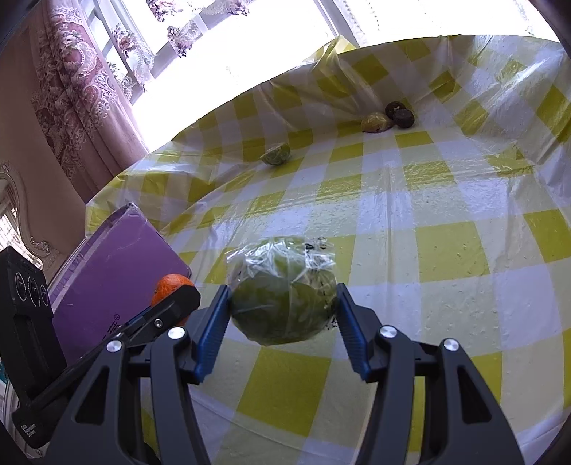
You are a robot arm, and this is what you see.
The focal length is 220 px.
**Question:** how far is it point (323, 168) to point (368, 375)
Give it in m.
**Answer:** 0.315 meters.

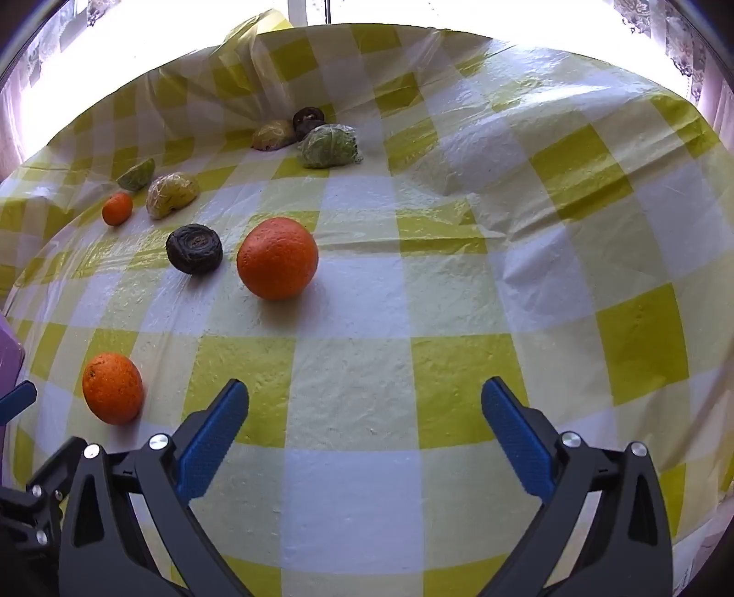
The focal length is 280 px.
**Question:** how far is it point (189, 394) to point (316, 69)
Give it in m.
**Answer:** 0.388 meters.

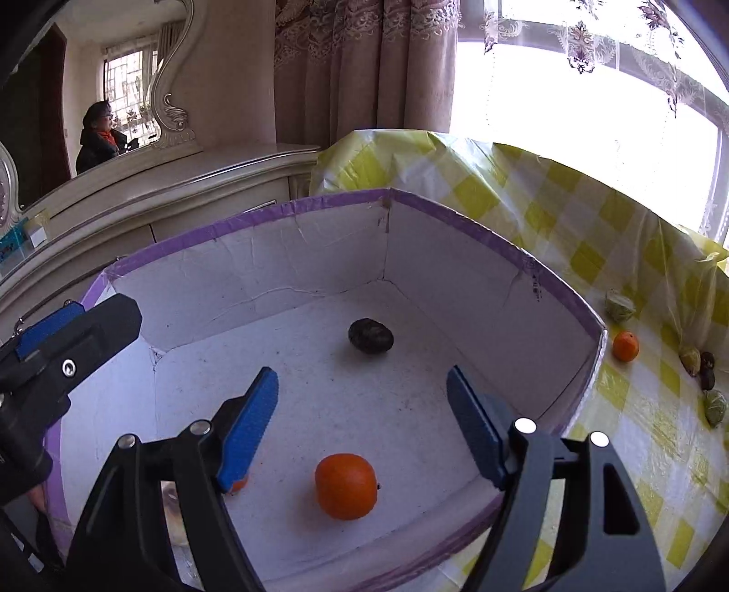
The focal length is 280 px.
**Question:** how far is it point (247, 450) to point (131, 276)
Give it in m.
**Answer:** 0.218 meters.

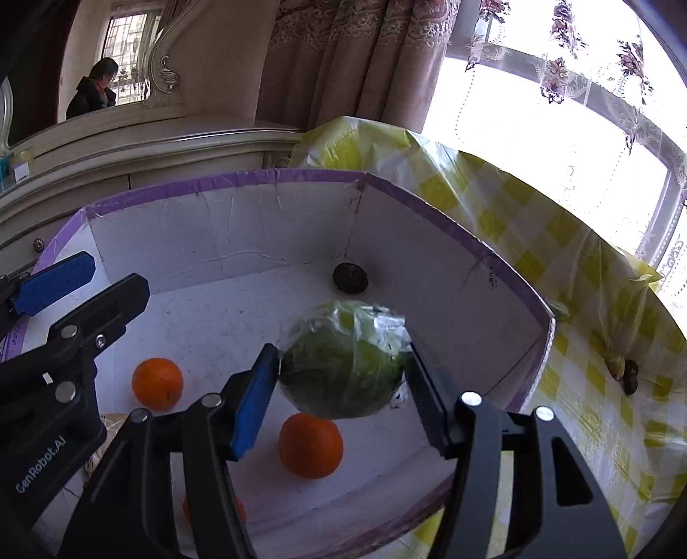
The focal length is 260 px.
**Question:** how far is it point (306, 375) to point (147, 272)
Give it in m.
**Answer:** 0.227 meters.

